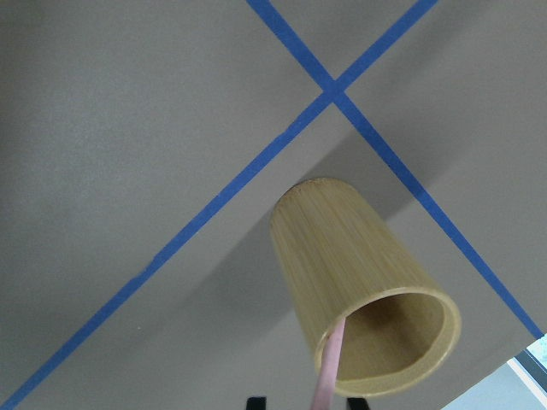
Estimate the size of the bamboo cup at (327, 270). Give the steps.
Actual size ≈ 14.5 cm
Edge pixels: (274, 208), (421, 379)
Apparent size = √((421 - 274)² + (379 - 208)²) = 225 px
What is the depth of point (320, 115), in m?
0.272
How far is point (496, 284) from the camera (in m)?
0.385
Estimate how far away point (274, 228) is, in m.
0.289
